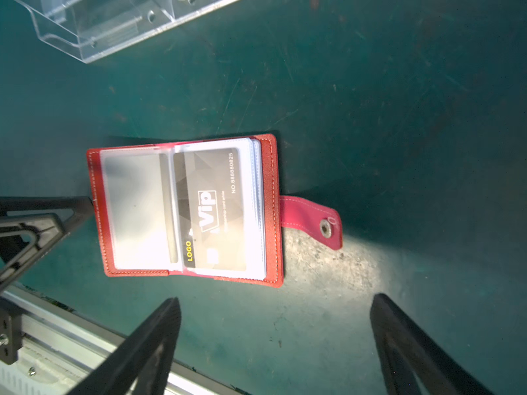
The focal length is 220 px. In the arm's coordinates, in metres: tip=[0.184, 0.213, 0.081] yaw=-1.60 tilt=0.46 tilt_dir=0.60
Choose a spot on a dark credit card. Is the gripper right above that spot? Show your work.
Dark credit card: pixel (209, 205)
Spot straight below the gripper: (294, 255)
Error right in the picture ≈ -0.065 m
Error up in the picture ≈ 0.032 m
Picture right, in the arm's axes = (cos(yaw), sin(yaw)) = (cos(-1.60), sin(-1.60)) = (-0.029, -1.000)
Picture up, in the arm's axes = (-sin(yaw), cos(yaw)) = (1.000, -0.029)
Move = error right × picture right + error up × picture up = -0.065 × (-0.029, -1.000) + 0.032 × (1.000, -0.029) = (0.034, 0.064) m
Target = tip + move = (0.184, 0.213) + (0.034, 0.064) = (0.218, 0.277) m
Length of the move = √(0.034² + 0.064²) = 0.072 m
Lined up (within 0.02 m)? 0.072 ≥ 0.02, so no
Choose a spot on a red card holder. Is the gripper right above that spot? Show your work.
Red card holder: pixel (271, 212)
Spot straight below the gripper: (294, 255)
Error right in the picture ≈ -0.016 m
Error up in the picture ≈ 0.030 m
Picture right, in the arm's axes = (cos(yaw), sin(yaw)) = (cos(-1.60), sin(-1.60)) = (-0.029, -1.000)
Picture up, in the arm's axes = (-sin(yaw), cos(yaw)) = (1.000, -0.029)
Move = error right × picture right + error up × picture up = -0.016 × (-0.029, -1.000) + 0.030 × (1.000, -0.029) = (0.030, 0.015) m
Target = tip + move = (0.184, 0.213) + (0.030, 0.015) = (0.214, 0.228) m
Length of the move = √(0.030² + 0.015²) = 0.034 m
Lined up (within 0.02 m)? 0.034 ≥ 0.02, so no
